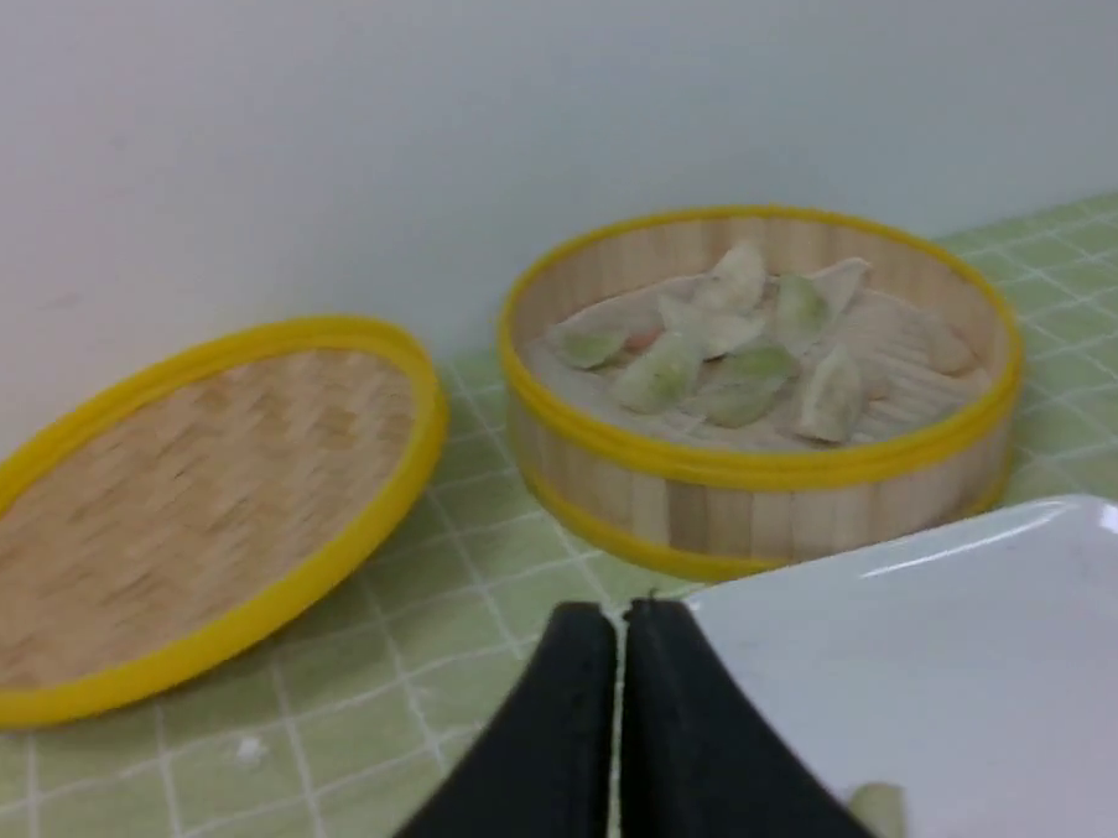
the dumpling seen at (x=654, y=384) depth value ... 563 mm
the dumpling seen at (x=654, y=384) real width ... 31 mm
